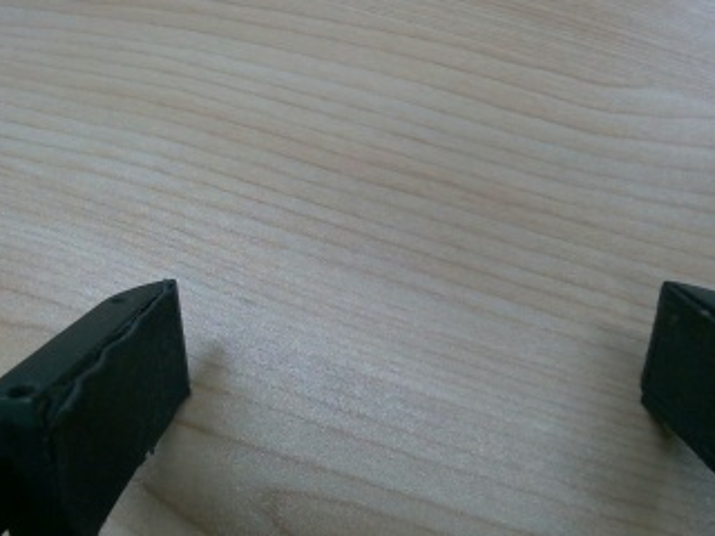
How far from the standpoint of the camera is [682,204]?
4.42 inches

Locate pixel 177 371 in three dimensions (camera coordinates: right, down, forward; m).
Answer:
(-0.031, 0.018, 0.085)

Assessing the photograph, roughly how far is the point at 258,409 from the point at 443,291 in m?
0.04

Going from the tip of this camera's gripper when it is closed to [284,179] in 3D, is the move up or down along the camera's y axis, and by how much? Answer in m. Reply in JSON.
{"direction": "up", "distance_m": 0.028}

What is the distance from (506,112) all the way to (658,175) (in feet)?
0.13

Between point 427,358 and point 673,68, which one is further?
point 673,68

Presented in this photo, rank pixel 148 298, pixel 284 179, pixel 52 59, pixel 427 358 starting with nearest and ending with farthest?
pixel 148 298, pixel 427 358, pixel 284 179, pixel 52 59

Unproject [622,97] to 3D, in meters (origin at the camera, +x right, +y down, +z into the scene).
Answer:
(0.071, -0.046, 0.128)

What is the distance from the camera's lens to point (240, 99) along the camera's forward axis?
0.432ft

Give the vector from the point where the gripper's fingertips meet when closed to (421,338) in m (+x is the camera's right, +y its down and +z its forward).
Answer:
(0.001, 0.008, -0.013)

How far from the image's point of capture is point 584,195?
0.374 ft

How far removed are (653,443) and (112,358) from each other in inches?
3.64

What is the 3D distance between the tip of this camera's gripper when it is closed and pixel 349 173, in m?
0.03

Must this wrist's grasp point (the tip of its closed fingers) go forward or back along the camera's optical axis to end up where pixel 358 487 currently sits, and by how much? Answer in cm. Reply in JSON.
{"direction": "back", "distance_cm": 2.5}

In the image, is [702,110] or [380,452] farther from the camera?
[702,110]

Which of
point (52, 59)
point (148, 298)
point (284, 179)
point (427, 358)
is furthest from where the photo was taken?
point (52, 59)

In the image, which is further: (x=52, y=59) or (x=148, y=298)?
(x=52, y=59)

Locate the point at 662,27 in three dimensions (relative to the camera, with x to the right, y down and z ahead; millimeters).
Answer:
(91, -71, 141)

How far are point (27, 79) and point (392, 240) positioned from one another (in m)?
0.11

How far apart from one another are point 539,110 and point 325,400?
3.64 inches

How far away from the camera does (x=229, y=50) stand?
0.462 feet

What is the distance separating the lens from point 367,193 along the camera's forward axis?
4.57 inches

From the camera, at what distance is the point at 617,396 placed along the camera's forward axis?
9.2 centimetres

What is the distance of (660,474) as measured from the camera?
8.6 centimetres

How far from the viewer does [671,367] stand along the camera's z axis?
7.8cm

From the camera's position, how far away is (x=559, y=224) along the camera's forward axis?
0.11 m

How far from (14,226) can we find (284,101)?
0.07 metres
